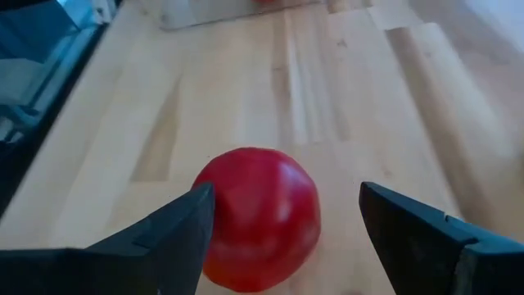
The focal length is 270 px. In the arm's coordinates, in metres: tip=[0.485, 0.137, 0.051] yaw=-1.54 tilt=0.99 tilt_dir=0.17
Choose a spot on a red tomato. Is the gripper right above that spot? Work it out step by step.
Red tomato: at (258, 215)
Spot straight below the gripper: (293, 197)
Gap right in the picture: about -0.014 m
Gap up in the picture: about -0.009 m
Picture right, in the arm's axes = (cos(yaw), sin(yaw)) = (cos(-1.54), sin(-1.54)) = (0.031, -1.000)
Picture up, in the arm's axes = (-sin(yaw), cos(yaw)) = (1.000, 0.031)
Move = gap right * picture right + gap up * picture up = -0.014 * (0.031, -1.000) + (-0.009) * (1.000, 0.031) = (-0.009, 0.014) m
Target = tip + move = (0.485, 0.137) + (-0.009, 0.014) = (0.476, 0.151) m
Length of the move = sqrt((-0.009)^2 + 0.014^2) = 0.017 m
Lined up (within 0.02 m)? 0.017 < 0.02, so yes
